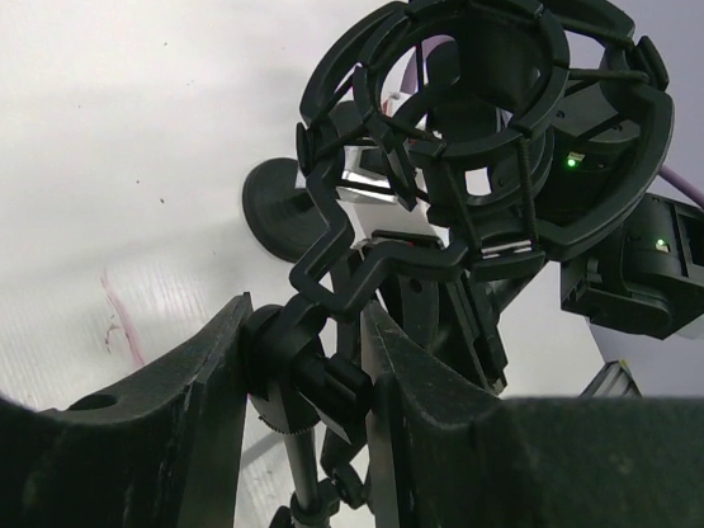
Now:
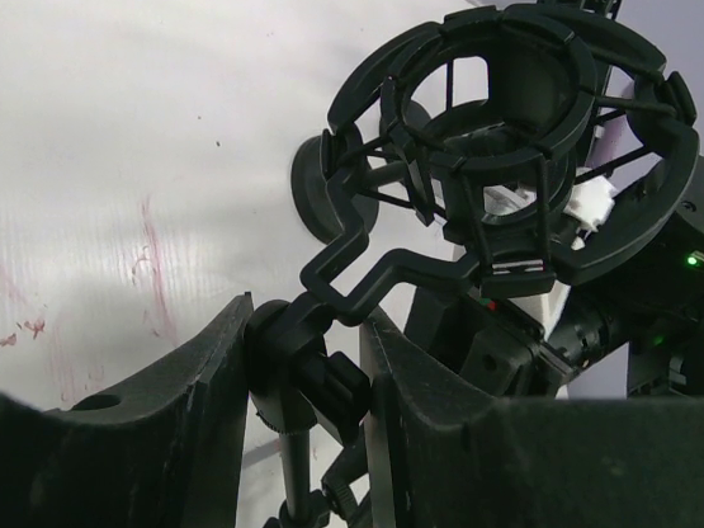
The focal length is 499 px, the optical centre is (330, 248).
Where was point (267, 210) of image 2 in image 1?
[225, 248]
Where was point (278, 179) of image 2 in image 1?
[231, 217]
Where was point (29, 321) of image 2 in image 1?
hidden
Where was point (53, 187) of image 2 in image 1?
[11, 287]
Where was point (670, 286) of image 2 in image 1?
moved
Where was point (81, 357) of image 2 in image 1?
hidden
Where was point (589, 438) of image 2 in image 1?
on the gripper
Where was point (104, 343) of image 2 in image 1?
hidden
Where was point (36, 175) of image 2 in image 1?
out of view
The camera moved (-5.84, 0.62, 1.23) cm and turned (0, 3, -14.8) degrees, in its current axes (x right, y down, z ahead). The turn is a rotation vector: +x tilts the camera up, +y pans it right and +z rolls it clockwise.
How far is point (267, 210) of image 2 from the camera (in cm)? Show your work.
Same point in image 1: (225, 248)
Lens distortion: small
With the camera's turn undone = (225, 248) rotated by (0, -3, 14.8) degrees = (201, 217)
Parallax in x = 201 - 267 = -66 px
Pixels from centre = 201 - 330 = -129 px
Depth = (focal length * move right - pixels from centre * move ahead) / parallax = (499 * (-5.84) - (-129) * 1.23) / (-66) = (-2914.16 - (-158.67)) / (-66) = -2755.49 / (-66) = 41.7 cm
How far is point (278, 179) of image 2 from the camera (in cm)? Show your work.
Same point in image 1: (231, 217)
Lens distortion: small
With the camera's turn undone = (231, 217) rotated by (0, -3, 14.8) degrees = (215, 189)
Parallax in x = 215 - 278 = -63 px
Pixels from centre = 215 - 330 = -115 px
Depth = (focal length * move right - pixels from centre * move ahead) / parallax = (499 * (-5.84) - (-115) * 1.23) / (-63) = (-2914.16 - (-141.45)) / (-63) = -2772.71 / (-63) = 44.0 cm
